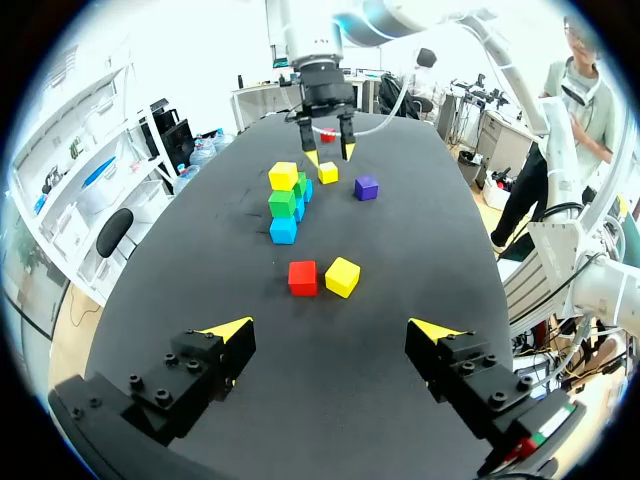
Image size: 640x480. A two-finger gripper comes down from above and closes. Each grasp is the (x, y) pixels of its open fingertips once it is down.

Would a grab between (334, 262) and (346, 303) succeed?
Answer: Yes

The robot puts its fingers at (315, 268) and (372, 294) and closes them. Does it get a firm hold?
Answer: No

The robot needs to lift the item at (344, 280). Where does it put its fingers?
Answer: [[324, 272], [361, 291]]

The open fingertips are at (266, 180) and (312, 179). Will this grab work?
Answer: Yes

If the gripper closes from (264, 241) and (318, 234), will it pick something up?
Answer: No

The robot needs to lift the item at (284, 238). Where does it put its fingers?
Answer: [[259, 193], [313, 181]]

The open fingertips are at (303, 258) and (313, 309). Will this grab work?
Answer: Yes

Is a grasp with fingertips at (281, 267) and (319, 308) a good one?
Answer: Yes

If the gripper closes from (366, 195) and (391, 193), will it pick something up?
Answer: No

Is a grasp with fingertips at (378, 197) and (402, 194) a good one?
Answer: No

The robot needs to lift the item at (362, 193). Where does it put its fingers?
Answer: [[353, 195], [379, 192]]

